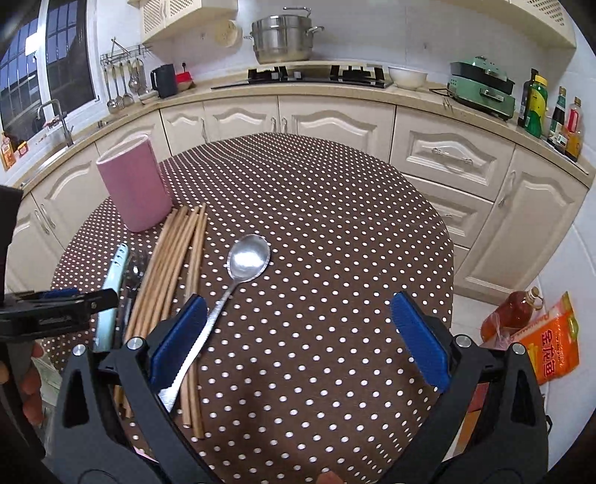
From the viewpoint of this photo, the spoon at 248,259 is 0.207 meters away.
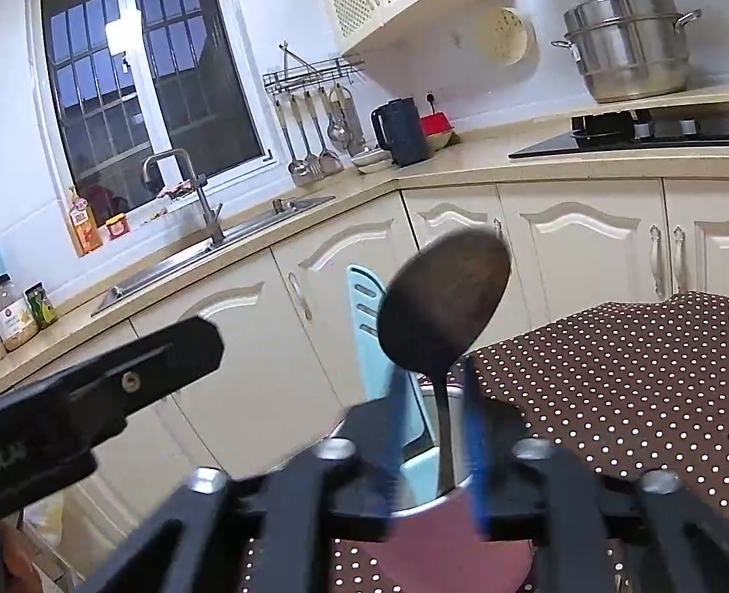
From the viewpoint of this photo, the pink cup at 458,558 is 0.147 meters away.
